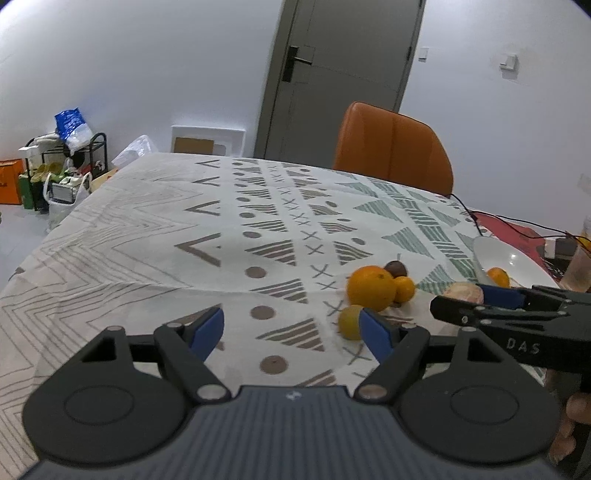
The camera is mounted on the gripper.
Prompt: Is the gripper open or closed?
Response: It's open

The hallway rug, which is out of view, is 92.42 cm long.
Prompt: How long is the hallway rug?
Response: The hallway rug is 92.42 cm long.

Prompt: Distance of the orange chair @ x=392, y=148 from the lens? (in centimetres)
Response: Approx. 81.5 centimetres.

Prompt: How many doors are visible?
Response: Just one

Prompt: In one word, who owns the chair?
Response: Unknown

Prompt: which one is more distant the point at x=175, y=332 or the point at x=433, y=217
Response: The point at x=433, y=217.

